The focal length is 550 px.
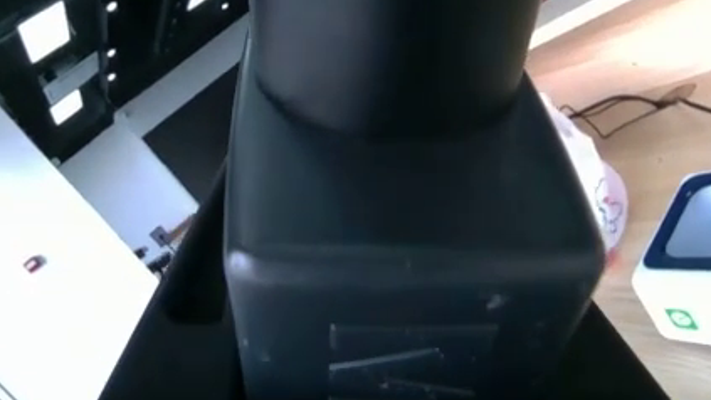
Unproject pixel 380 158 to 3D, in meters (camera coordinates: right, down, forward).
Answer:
(0.003, -0.004, 0.061)

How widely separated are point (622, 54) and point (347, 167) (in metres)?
0.830

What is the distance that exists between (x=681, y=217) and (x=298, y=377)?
1.405 feet

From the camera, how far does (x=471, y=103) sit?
0.205 ft

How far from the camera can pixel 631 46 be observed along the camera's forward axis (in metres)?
0.758

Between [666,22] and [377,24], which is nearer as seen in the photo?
[377,24]

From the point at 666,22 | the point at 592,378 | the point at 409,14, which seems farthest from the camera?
the point at 666,22

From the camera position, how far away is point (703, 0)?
2.146 feet

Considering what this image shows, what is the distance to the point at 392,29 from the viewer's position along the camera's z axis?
5.5cm

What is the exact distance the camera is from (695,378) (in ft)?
1.257

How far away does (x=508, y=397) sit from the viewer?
0.223 feet

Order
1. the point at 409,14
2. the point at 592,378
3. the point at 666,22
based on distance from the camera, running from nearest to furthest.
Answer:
the point at 409,14, the point at 592,378, the point at 666,22

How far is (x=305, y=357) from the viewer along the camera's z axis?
0.061m

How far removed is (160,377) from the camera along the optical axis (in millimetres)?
71

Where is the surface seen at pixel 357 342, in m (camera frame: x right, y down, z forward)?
(0.000, 0.015, 0.060)

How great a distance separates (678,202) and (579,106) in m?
0.501

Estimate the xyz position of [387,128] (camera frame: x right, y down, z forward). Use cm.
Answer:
(0.4, -0.8, 6.2)

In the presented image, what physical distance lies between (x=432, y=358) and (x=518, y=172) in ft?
0.074

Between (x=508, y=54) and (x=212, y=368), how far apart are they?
0.176ft

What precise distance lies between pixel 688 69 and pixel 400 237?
80.9cm

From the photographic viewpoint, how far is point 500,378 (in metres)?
0.065

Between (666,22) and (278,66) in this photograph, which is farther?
(666,22)

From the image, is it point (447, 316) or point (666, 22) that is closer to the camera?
point (447, 316)
